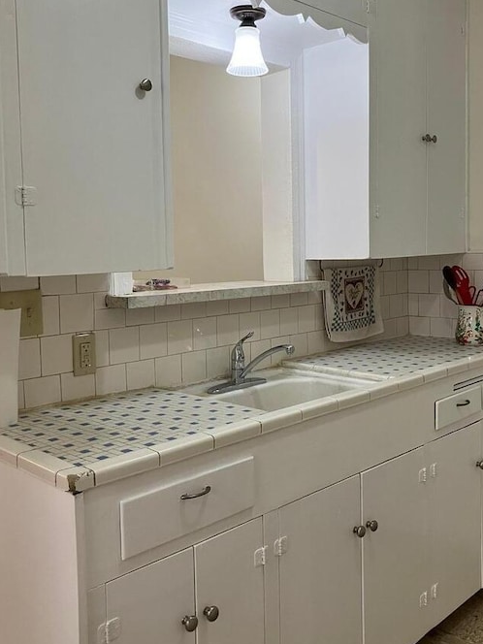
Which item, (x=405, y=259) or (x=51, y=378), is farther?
(x=405, y=259)

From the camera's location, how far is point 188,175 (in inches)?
104

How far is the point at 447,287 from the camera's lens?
309 cm

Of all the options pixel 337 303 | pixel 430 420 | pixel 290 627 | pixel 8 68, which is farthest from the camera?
pixel 337 303

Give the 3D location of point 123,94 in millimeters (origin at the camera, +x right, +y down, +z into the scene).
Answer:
(-288, -555, 1667)

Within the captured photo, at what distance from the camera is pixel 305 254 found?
2648mm

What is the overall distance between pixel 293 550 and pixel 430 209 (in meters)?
1.57

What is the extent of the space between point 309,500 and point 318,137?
4.52ft

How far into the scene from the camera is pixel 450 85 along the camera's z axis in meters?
2.88

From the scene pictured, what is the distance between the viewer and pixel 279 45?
2.46m

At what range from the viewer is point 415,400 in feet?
7.36

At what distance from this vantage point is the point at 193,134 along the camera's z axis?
2644mm

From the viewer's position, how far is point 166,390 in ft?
6.97

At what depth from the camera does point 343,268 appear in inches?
110

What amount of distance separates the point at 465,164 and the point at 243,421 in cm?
190

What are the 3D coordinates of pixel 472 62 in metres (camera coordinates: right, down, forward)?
(1.01, -1.14, 2.97)

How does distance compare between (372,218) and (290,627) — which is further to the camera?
(372,218)

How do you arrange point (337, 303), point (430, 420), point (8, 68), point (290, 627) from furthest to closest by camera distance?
1. point (337, 303)
2. point (430, 420)
3. point (290, 627)
4. point (8, 68)

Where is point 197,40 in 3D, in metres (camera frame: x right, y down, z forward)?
(-0.14, -0.92, 2.21)

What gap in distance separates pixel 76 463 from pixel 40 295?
0.63 meters

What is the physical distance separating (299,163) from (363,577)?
1.47 m

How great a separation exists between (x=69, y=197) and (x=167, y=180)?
0.31 meters

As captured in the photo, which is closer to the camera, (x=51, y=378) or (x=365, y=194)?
(x=51, y=378)
